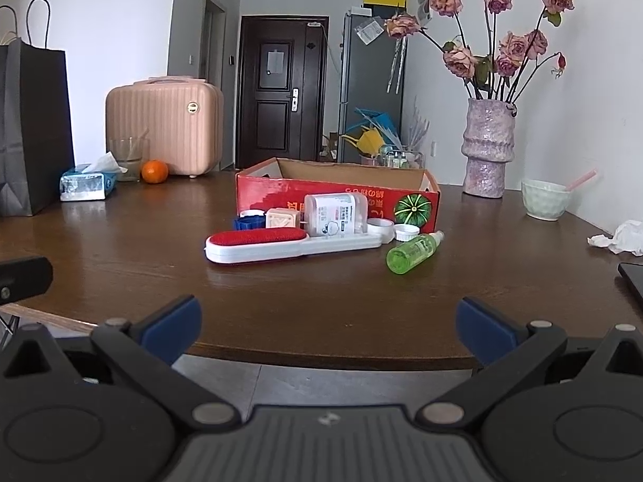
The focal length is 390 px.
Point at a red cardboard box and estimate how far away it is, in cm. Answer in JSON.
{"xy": [269, 184], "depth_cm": 62.6}
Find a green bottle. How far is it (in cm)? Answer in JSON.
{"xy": [403, 257], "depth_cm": 45.6}
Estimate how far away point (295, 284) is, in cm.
41.7
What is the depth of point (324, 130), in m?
5.172
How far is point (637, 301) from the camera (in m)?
0.368
